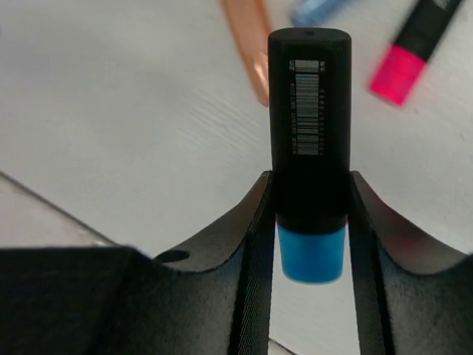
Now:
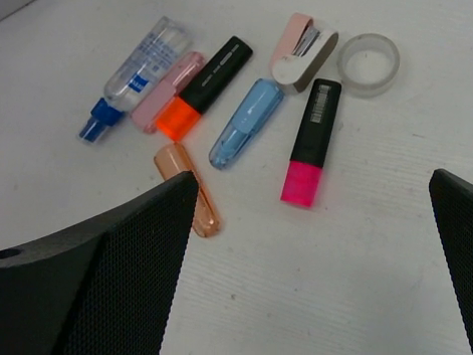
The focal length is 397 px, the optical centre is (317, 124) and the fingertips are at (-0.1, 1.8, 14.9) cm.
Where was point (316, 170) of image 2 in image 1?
[420, 65]
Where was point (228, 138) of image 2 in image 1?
out of view
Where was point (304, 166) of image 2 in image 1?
[408, 56]
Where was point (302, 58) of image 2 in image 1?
out of view
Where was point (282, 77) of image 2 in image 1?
out of view
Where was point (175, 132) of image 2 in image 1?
out of view
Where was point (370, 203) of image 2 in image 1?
[468, 119]
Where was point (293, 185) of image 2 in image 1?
[390, 76]
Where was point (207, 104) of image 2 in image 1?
out of view
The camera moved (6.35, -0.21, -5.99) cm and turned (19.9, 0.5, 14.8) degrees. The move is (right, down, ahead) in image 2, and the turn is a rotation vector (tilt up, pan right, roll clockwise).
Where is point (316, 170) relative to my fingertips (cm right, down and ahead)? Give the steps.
In image 1: (420, 65)
Lens distortion: small
Without the rotation = (420, 65) rotated by (-19.9, -0.5, -14.8) degrees = (416, 179)
Shift in x = 416 − 316 = 100 px
Pixels from centre = 416 − 317 = 99 px
Depth = (focal length × move right − pixels from centre × move ahead) / shift = (397 × 6.35 − 99 × (-5.99)) / 100 = (2520.95 − (-593.01)) / 100 = 3113.96 / 100 = 31.1 cm
Right of the camera = (x − centre x) × depth / focal length = (316 − 317) × 31.1 / 397 = -0.1 cm
Down from the camera = (y − centre y) × depth / focal length = (170 − 124) × 31.1 / 397 = 3.6 cm
From the fingertips = (right, down, depth) − fingertips = (-0.1, 3.6, 31.1) − (-0.1, 1.8, 14.9) = (0.0, 1.8, 16.2) cm
Between the fingers? no
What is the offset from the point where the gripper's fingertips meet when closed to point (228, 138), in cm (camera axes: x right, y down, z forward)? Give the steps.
In image 1: out of view, so can't triangulate
Depth ≈ 32.7 cm
Right of the camera = (x − centre x) × depth / focal length = (228 − 317) × 32.7 / 397 = -7.3 cm
Down from the camera = (y − centre y) × depth / focal length = (138 − 124) × 32.7 / 397 = 1.2 cm
From the fingertips = (right, down, depth) − fingertips = (-7.3, 1.2, 32.7) − (-0.1, 1.8, 14.9) = (-7.2, -0.6, 17.8) cm
Between the fingers? no
